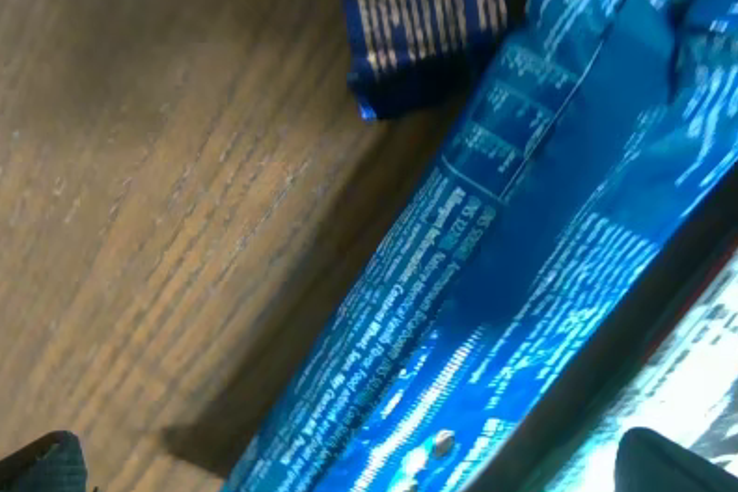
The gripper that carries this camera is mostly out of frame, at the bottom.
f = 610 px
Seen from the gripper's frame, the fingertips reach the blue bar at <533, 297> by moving 1.4 inches right, 0.7 inches up and 1.1 inches forward.
